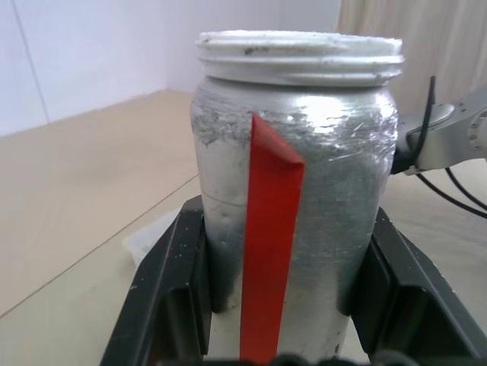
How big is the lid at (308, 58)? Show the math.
Real span: about 4.1 cm
Edges: (197, 56), (403, 60)
Apparent span = sqrt((403 - 197)^2 + (60 - 56)^2) = 206 px
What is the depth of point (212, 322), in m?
0.08
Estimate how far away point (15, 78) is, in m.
0.53
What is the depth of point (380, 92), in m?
0.06
